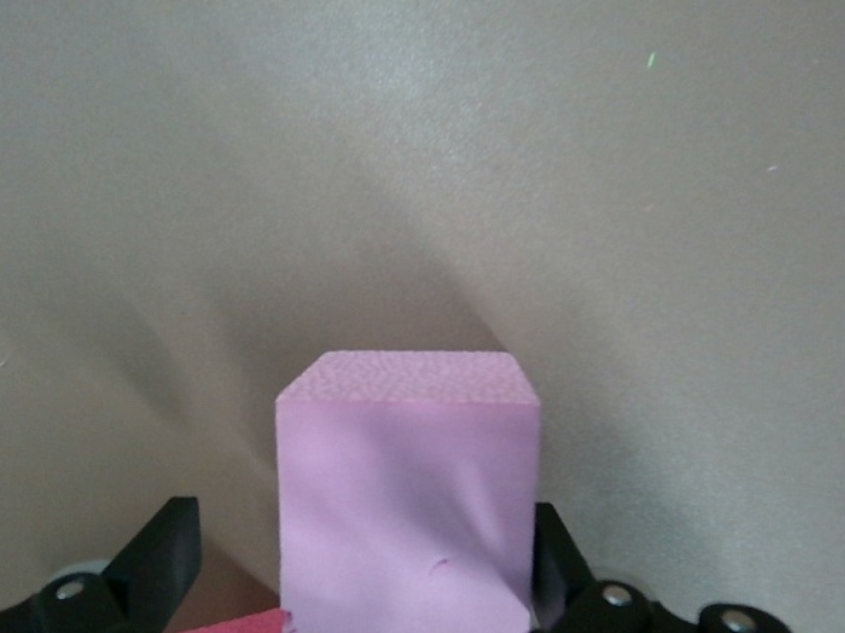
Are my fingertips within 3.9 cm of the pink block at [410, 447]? No
